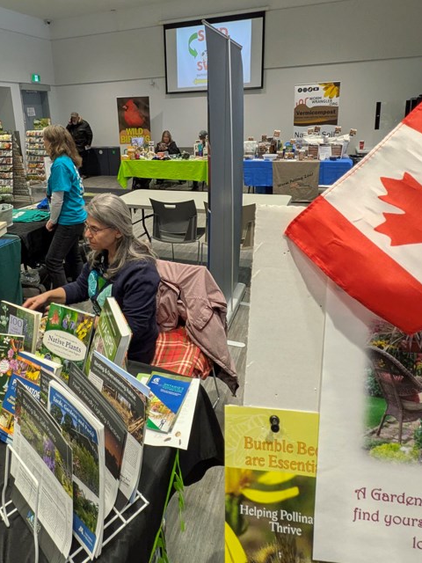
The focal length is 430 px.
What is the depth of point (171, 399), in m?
1.238
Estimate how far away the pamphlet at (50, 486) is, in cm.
82.6
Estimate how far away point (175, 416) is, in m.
1.146
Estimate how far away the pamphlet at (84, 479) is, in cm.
75.7
